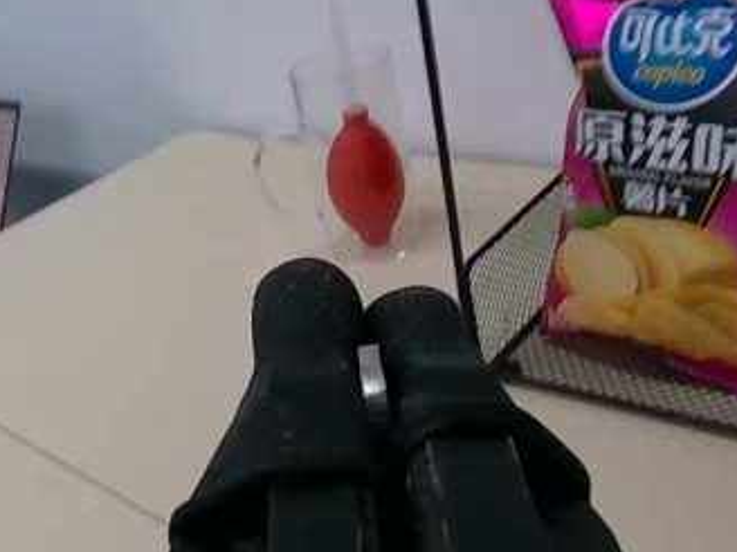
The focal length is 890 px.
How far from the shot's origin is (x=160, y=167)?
80.8 cm

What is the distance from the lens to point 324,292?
9.6 centimetres

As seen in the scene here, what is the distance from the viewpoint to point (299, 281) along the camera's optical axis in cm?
9.8

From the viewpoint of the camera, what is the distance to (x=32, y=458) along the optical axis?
0.45 meters

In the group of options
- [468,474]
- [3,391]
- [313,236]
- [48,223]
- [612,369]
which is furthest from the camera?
[48,223]

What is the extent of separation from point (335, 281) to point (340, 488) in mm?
37

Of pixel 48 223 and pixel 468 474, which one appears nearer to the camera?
pixel 468 474

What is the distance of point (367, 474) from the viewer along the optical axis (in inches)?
2.65

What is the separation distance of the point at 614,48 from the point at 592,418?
16.2cm

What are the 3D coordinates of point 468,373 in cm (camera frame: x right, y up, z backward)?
(0.9, -0.9, -8.2)

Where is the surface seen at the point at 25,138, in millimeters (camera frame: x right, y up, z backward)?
(-448, 182, -1115)

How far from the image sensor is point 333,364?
84 mm

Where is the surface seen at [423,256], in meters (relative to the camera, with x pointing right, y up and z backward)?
(0.034, 0.012, -0.568)

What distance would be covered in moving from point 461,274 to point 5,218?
742 millimetres

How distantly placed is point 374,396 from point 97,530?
1.143 feet

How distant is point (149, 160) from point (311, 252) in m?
0.31

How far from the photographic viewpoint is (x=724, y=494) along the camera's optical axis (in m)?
0.36

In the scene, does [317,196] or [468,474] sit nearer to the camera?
[468,474]

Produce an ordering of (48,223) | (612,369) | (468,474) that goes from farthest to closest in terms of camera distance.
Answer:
(48,223) > (612,369) > (468,474)

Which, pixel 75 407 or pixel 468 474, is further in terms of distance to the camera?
pixel 75 407

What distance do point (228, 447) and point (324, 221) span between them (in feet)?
1.66

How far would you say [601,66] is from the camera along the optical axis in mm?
367

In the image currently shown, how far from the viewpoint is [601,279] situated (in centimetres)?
39.5
